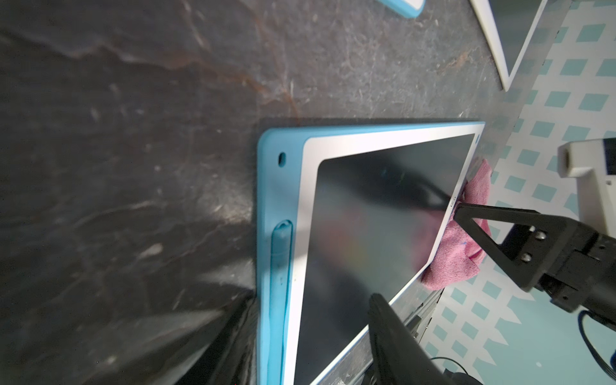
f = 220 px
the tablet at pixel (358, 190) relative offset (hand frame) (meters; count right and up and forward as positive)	+0.03, +0.04, +0.04
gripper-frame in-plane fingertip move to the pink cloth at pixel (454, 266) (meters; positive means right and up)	+0.20, -0.14
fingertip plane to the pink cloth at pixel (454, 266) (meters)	0.16
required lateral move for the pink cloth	right
